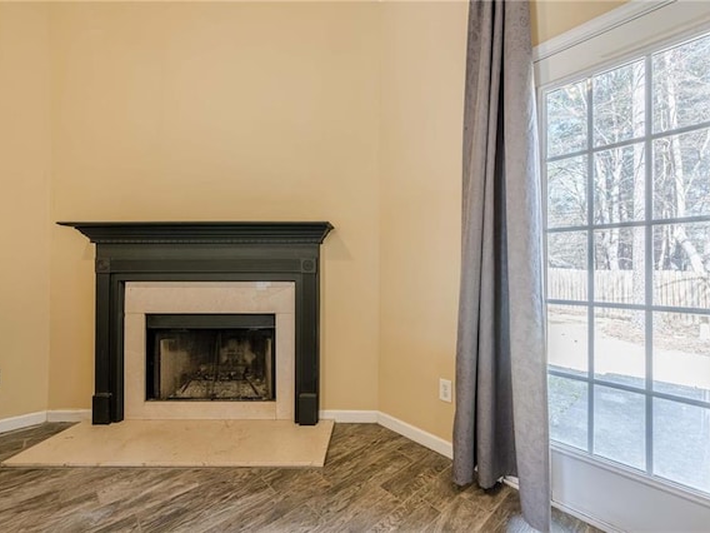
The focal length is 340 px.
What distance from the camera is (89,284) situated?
7.62 ft

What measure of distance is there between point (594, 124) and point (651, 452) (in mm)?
1234

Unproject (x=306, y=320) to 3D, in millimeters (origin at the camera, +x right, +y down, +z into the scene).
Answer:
(-297, 343, 2166)

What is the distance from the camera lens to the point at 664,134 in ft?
3.71

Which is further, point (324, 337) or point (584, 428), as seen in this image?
point (324, 337)

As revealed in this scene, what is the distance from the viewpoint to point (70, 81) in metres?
2.32

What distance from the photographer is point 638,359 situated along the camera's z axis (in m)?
1.20

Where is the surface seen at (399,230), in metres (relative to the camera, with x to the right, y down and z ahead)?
(0.28, -0.22, 2.08)

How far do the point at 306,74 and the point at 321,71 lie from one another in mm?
100

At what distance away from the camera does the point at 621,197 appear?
1.23m

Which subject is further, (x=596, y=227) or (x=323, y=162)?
(x=323, y=162)

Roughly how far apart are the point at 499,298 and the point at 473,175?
0.55m

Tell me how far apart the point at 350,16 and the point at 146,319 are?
235 cm

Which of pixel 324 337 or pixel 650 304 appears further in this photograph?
pixel 324 337

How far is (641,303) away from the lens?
3.88ft

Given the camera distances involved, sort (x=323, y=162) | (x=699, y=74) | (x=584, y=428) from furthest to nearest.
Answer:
1. (x=323, y=162)
2. (x=584, y=428)
3. (x=699, y=74)

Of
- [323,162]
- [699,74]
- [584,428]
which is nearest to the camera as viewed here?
[699,74]

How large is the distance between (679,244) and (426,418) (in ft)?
4.65

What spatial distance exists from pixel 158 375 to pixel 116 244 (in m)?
0.88

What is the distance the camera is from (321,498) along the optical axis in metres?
1.48

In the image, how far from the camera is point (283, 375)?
2.19 m

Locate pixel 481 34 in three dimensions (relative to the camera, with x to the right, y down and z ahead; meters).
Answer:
(0.56, -1.02, 1.48)

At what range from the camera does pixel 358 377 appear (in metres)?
2.25
